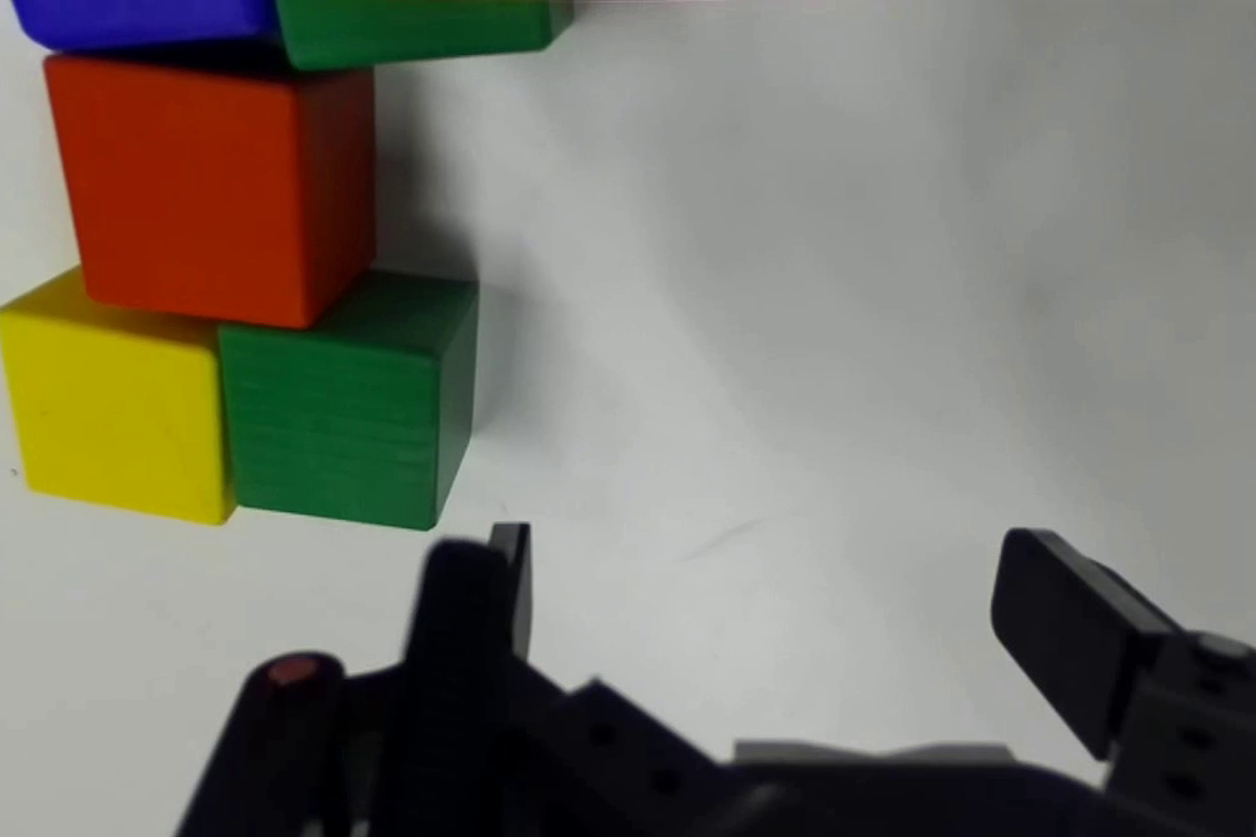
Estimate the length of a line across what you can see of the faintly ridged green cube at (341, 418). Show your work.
Physical span ~ 5.7 cm
Opposite edges: (334, 517), (352, 288)
Apparent span = sqrt((352 - 334)**2 + (517 - 288)**2) = 230 px
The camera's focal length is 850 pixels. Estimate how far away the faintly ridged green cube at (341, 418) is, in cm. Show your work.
Distance from the camera = focal length * physical span / apparent span = 850 * 5.7 / 230 = 21.1 cm
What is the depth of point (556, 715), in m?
0.09
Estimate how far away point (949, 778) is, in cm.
8.4
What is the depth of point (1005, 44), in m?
0.20
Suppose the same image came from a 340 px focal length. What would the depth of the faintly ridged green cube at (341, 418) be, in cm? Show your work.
Distance from the camera = focal length * physical span / apparent span = 340 * 5.7 / 230 = 8.4 cm
